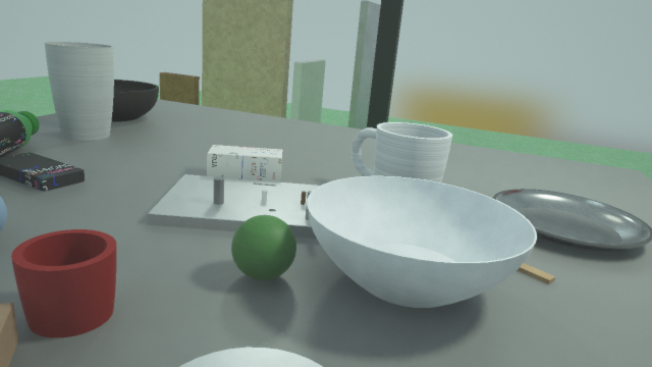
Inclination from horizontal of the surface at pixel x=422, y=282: 62°
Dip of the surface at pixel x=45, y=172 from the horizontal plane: 1°
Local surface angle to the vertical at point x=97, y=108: 6°
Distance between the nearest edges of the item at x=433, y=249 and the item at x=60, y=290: 111 mm
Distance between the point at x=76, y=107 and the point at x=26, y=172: 171 mm
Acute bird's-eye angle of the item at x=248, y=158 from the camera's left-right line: 4°
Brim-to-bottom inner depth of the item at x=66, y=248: 36 mm
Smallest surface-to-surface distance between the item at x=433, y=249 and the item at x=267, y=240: 13 mm
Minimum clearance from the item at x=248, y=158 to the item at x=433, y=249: 136 mm
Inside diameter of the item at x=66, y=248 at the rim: 39 mm
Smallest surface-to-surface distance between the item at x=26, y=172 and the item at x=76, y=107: 103 mm
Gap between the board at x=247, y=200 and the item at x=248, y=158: 10 mm
